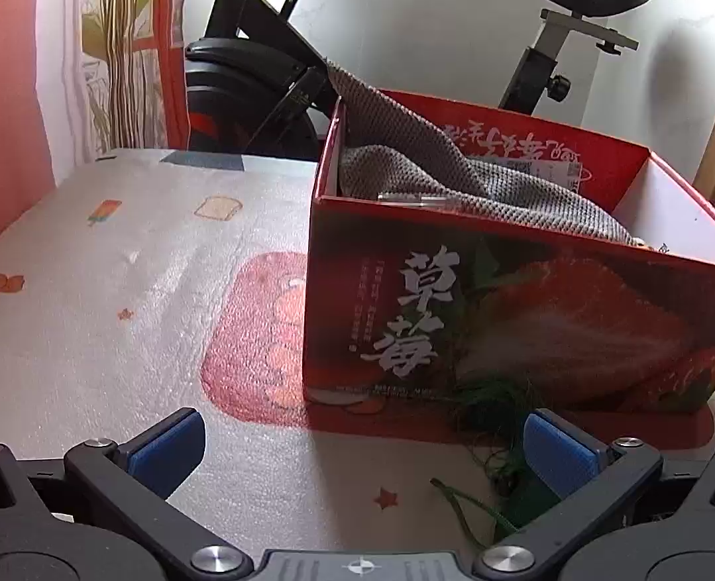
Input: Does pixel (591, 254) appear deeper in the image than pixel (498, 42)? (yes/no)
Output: no
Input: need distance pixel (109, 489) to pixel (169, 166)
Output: roughly 51.4 cm
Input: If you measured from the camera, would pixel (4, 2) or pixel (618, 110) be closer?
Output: pixel (4, 2)
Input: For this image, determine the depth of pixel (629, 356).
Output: roughly 27.0 cm
